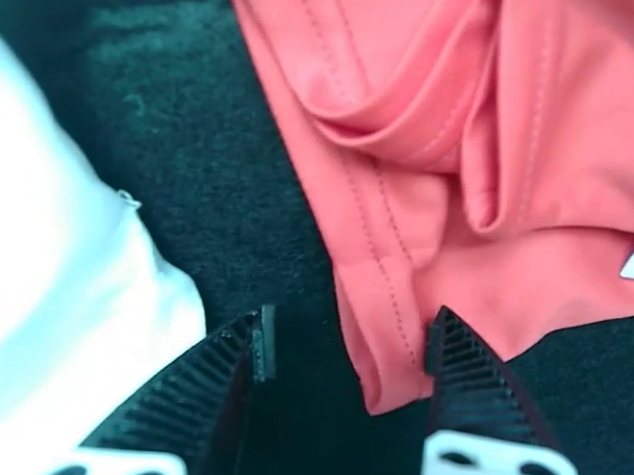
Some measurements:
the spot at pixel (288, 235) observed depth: 13.7 centimeters.
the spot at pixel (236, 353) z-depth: 10.7 centimeters.
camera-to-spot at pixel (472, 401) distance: 8.9 centimeters.
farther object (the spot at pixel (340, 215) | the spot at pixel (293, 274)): The spot at pixel (293, 274).
